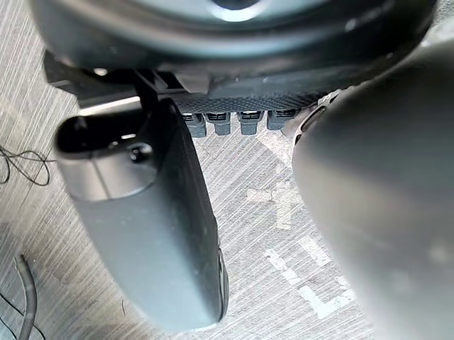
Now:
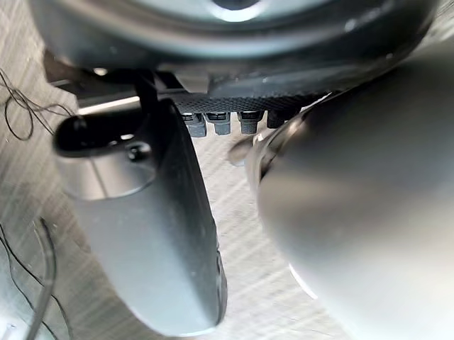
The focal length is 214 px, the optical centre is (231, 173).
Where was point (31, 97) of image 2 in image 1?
[6, 146]
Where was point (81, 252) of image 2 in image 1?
[61, 285]
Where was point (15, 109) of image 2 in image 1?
out of view
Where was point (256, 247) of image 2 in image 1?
hidden
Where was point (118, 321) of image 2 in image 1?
out of view
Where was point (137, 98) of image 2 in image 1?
on the gripper
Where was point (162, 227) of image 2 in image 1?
moved
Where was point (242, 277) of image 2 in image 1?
hidden
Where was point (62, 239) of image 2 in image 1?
[42, 273]
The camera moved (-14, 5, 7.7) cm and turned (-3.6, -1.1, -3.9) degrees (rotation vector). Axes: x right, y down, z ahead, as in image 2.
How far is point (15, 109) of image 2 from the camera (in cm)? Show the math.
Match in image 1: out of view, so can't triangulate
Depth ≈ 80.6 cm
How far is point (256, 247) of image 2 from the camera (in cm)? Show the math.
Match in image 1: hidden, so can't triangulate
Depth ≈ 68.5 cm
